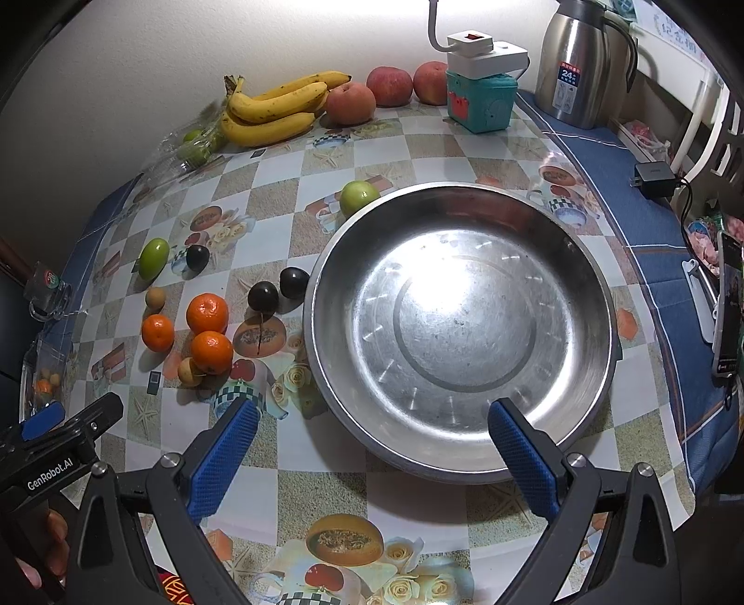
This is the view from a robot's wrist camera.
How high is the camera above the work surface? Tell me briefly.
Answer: The camera is 20.3 cm above the work surface.
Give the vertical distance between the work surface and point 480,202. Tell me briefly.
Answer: Relative to the work surface, the height of point 480,202 is 2.2 cm.
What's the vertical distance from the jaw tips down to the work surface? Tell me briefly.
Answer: To bring its tips level with the work surface, the hand must descend 7.1 cm.
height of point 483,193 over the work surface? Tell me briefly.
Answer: Point 483,193 is 2.9 cm above the work surface.
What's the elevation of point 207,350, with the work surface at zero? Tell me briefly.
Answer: Relative to the work surface, the height of point 207,350 is 3.0 cm.
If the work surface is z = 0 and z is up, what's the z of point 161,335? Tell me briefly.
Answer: Relative to the work surface, the height of point 161,335 is 2.1 cm.
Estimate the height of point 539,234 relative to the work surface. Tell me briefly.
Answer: Relative to the work surface, the height of point 539,234 is 1.7 cm.
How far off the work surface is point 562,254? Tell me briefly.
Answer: Measured up from the work surface, point 562,254 is at 1.7 cm.
